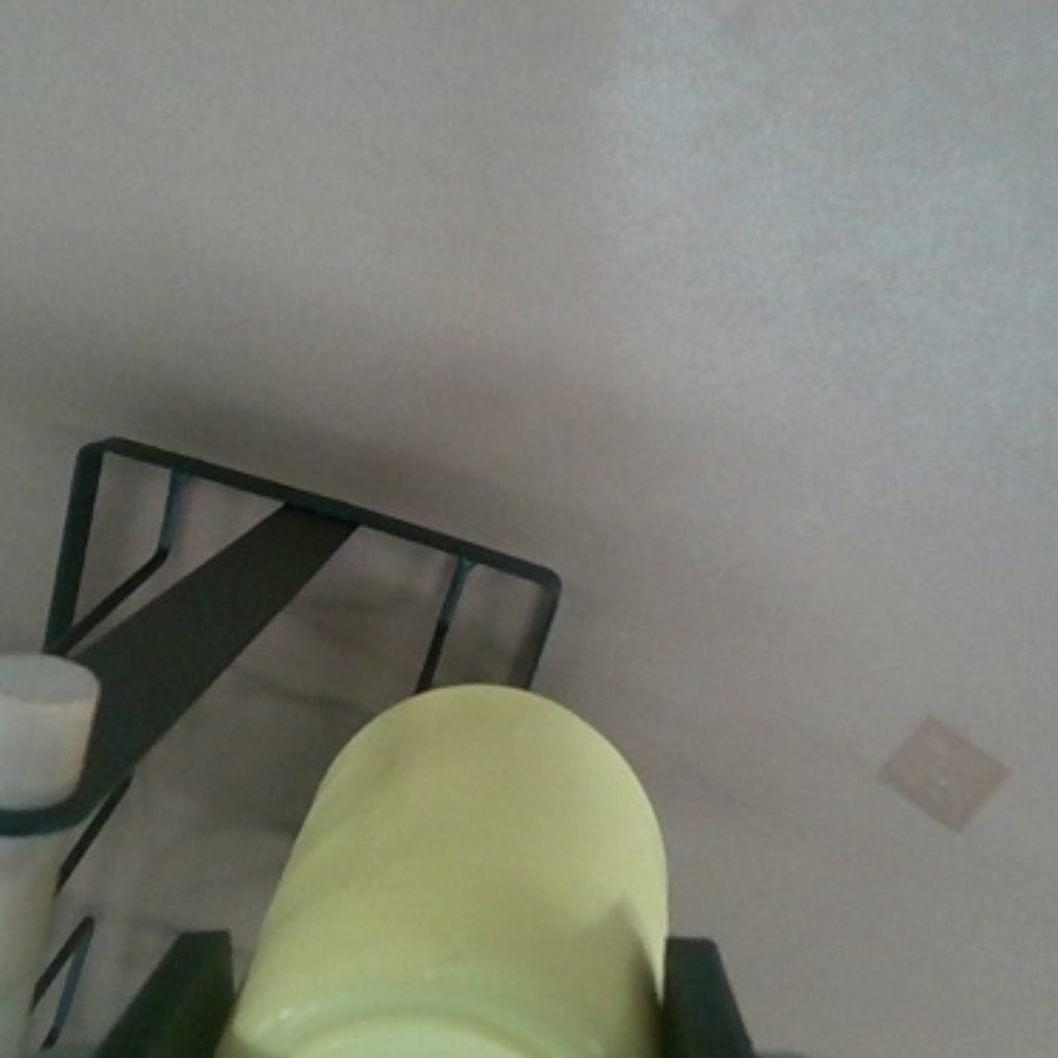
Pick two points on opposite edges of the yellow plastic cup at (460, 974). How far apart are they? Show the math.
Actual span ≈ 5.2 cm
Opposite edges: (249, 974), (661, 974)
Span in the image = 661 − 249 = 412 px
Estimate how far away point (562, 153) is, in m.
0.266
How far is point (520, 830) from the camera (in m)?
0.147
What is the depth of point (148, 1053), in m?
0.123
